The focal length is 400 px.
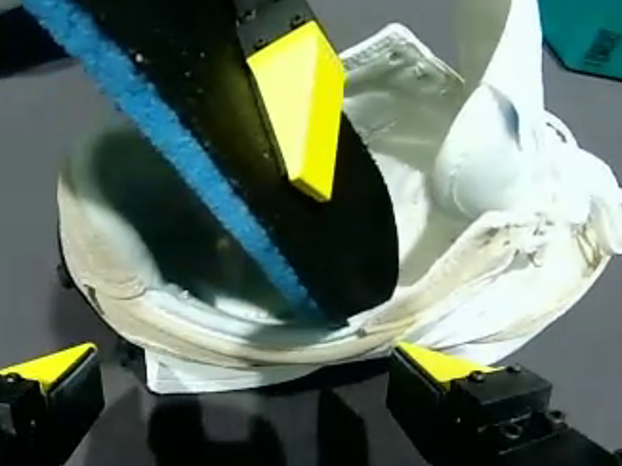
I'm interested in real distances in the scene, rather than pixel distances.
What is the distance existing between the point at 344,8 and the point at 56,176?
286 millimetres

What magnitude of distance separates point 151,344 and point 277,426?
0.273ft

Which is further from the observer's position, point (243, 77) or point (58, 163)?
point (58, 163)

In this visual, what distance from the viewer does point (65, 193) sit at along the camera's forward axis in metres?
0.088

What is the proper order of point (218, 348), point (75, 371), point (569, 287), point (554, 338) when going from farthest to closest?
1. point (554, 338)
2. point (569, 287)
3. point (218, 348)
4. point (75, 371)

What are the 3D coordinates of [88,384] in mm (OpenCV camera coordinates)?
(-59, 43, 93)

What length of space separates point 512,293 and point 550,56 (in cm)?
32.9

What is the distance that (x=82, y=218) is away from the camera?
0.288ft

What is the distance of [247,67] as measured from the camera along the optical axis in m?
0.097

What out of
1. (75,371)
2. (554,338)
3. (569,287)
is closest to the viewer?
(75,371)

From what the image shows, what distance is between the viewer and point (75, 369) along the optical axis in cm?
8.5

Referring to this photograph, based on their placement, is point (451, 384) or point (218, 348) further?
point (218, 348)

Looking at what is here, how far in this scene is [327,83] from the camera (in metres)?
0.094

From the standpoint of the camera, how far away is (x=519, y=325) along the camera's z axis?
0.160 m

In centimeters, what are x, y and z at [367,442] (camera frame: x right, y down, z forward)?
(3.0, 9.8, 17.2)

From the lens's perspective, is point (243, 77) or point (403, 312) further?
point (403, 312)

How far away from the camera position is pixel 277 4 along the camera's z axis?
98mm

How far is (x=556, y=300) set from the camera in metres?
0.164

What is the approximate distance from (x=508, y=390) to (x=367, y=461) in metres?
0.117

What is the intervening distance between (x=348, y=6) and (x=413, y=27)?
0.208 feet

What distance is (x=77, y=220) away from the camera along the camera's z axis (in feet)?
0.290

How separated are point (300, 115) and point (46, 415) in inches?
3.51

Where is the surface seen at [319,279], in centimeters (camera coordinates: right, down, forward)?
(0.2, 1.2, 10.0)
